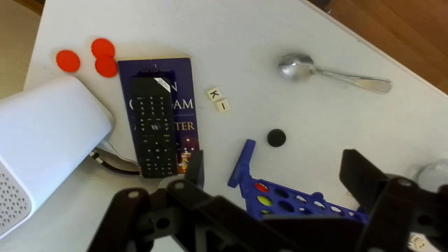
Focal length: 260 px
Input: Verify: width of the black disc > 2 cm?
a. No
b. Yes
Output: b
Input: Tell me the distance from the camera to the black disc.
a. 6.8 cm
b. 23.6 cm
c. 12.7 cm
d. 43.8 cm
Output: d
Input: Tell me how far it is between the spoon seen at (x=335, y=75) and the book seen at (x=184, y=105).
a. 23.8 cm
b. 49.5 cm
c. 103.0 cm
Output: a
